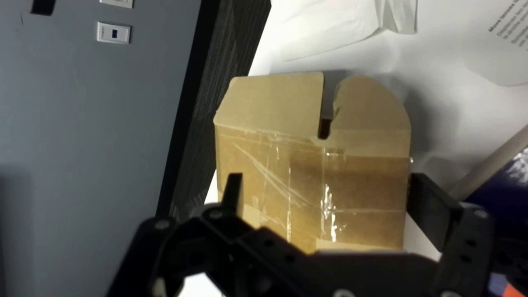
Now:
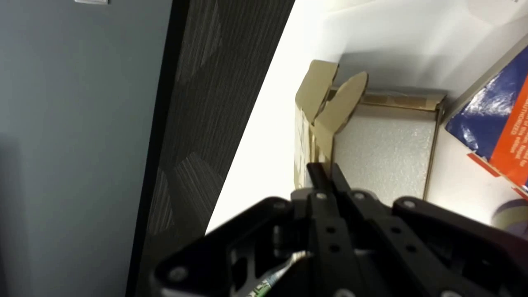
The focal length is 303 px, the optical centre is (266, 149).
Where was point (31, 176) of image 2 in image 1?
[41, 206]
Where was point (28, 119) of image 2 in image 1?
[43, 150]
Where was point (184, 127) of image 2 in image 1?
[198, 163]
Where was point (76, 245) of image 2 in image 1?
[82, 278]
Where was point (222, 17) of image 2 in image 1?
[239, 57]
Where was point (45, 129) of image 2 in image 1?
[59, 160]
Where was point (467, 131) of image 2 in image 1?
hidden
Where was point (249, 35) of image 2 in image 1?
hidden
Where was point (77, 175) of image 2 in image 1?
[87, 206]
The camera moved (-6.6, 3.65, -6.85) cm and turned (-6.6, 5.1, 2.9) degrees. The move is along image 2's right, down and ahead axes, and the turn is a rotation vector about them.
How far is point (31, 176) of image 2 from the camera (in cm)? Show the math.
Match in image 1: (41, 206)
Lens distortion: small
Corrected for the turn = (41, 206) rotated by (6.6, -5.1, -2.9) degrees = (3, 186)
Parallax in x = 3 - 31 = -28 px
Pixels from centre = 3 - 266 = -263 px
Depth = (focal length × move right - pixels from centre × move ahead) / parallax = (303 × (-6.6) - (-263) × (-6.85)) / (-28) = (-1999.8 - 1801.55) / (-28) = -3801.35 / (-28) = 135.8 cm
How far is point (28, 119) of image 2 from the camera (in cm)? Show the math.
Match in image 1: (43, 150)
Lens distortion: small
Corrected for the turn = (43, 150) rotated by (6.6, -5.1, -2.9) degrees = (-3, 127)
Parallax in x = -3 - 28 = -31 px
Pixels from centre = -3 - 266 = -269 px
Depth = (focal length × move right - pixels from centre × move ahead) / parallax = (303 × (-6.6) - (-269) × (-6.85)) / (-31) = (-1999.8 - 1842.65) / (-31) = -3842.45 / (-31) = 123.9 cm
